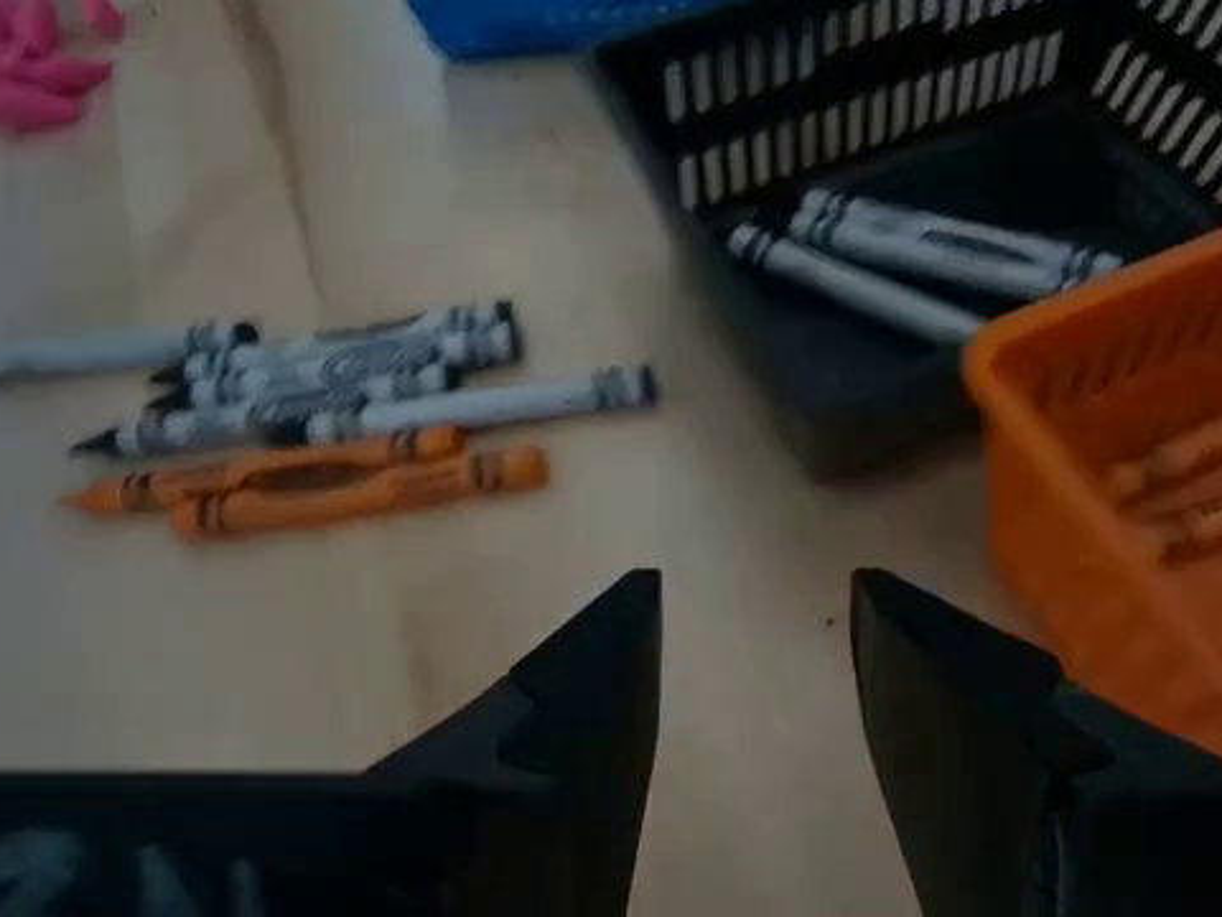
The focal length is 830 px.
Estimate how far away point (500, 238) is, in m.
0.228
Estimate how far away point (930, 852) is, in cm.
8.2
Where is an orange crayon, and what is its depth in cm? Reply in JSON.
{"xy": [146, 492], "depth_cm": 18.3}
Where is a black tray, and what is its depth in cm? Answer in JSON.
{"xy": [780, 98], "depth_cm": 20.2}
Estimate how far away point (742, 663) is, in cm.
16.2
